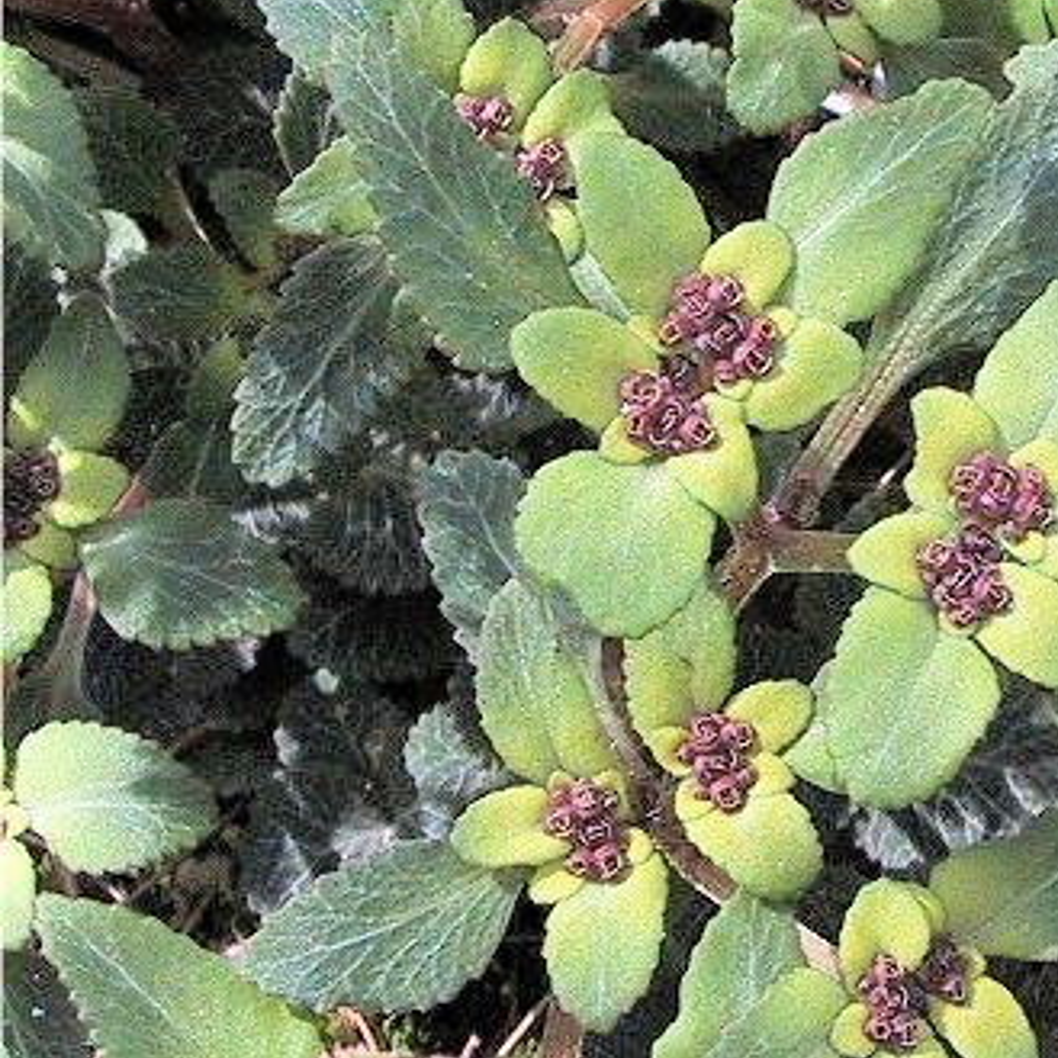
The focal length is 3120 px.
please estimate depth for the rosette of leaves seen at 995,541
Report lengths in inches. about 12.2 inches
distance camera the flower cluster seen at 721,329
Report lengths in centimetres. about 30.6 centimetres
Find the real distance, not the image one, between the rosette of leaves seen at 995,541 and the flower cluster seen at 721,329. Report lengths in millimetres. about 34 millimetres
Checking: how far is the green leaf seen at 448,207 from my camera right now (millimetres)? about 304 millimetres
